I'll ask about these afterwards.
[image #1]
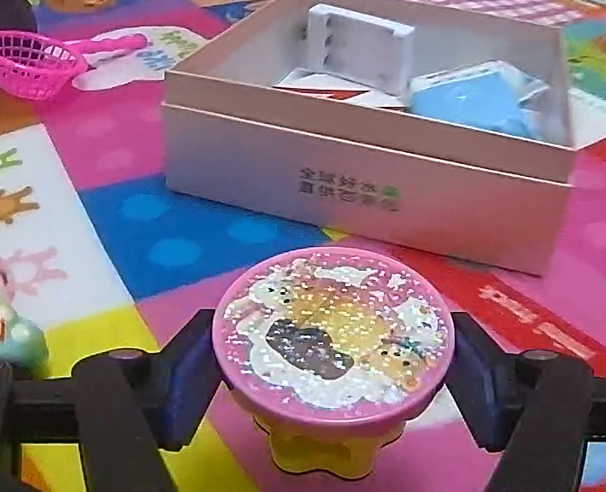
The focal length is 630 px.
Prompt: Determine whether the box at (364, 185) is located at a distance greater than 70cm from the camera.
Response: no

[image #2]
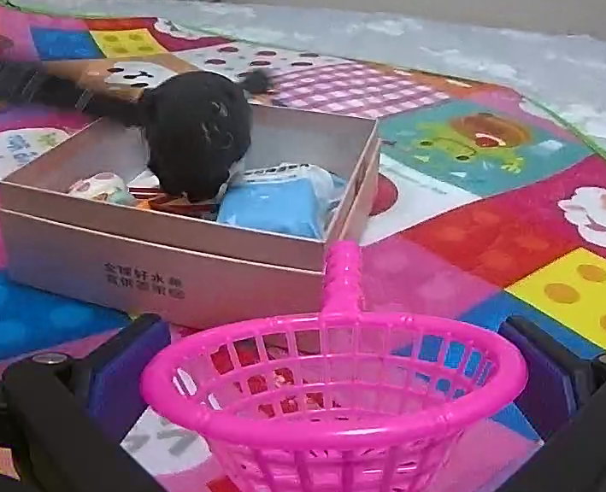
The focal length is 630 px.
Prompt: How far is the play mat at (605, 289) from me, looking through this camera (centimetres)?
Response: 39.0cm from the camera.

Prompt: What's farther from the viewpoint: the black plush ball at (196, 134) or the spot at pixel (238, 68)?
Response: Looks like the spot at pixel (238, 68).

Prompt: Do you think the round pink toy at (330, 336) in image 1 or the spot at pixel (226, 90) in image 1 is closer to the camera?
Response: The closer one is the round pink toy at (330, 336) in image 1.

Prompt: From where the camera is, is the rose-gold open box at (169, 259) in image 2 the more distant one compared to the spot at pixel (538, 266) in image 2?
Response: no

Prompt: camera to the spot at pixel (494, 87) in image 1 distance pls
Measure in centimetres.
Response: The spot at pixel (494, 87) in image 1 sits about 33.1cm away.

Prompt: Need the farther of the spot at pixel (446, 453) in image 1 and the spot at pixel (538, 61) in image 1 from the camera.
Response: the spot at pixel (538, 61) in image 1

